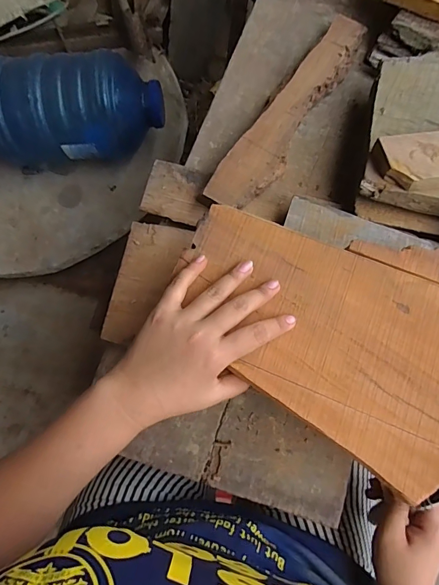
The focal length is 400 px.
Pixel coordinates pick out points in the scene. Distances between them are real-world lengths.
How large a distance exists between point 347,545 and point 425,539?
10.6 cm

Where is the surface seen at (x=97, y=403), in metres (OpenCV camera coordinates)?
(-0.097, 0.089, 0.319)

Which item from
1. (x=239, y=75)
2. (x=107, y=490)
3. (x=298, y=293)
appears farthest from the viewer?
(x=239, y=75)

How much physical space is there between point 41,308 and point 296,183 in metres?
0.935

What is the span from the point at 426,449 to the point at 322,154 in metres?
0.373

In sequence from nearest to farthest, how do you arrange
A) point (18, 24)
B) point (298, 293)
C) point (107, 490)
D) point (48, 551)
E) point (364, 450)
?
point (48, 551) < point (364, 450) < point (298, 293) < point (107, 490) < point (18, 24)

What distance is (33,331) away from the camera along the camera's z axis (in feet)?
3.852

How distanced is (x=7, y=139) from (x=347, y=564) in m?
1.120

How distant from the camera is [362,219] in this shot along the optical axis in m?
0.453

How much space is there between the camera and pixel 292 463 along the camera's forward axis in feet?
1.372

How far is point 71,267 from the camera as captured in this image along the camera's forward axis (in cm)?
117.1

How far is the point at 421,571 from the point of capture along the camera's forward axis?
36.7 cm

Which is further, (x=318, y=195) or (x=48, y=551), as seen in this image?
(x=318, y=195)

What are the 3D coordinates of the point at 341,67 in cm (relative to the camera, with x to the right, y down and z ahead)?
(16.5, -30.5, 54.3)

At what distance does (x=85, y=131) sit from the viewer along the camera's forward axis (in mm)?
1048

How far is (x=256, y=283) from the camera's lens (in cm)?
36.9

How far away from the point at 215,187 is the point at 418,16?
14.64 inches

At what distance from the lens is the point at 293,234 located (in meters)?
0.383

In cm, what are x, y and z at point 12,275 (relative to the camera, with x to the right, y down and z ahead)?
(-58.6, -4.7, 113.2)

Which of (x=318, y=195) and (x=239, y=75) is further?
(x=239, y=75)

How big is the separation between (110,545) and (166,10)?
1.436 m

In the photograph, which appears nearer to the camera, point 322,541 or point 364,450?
point 364,450

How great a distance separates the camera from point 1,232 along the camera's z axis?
1.147 metres
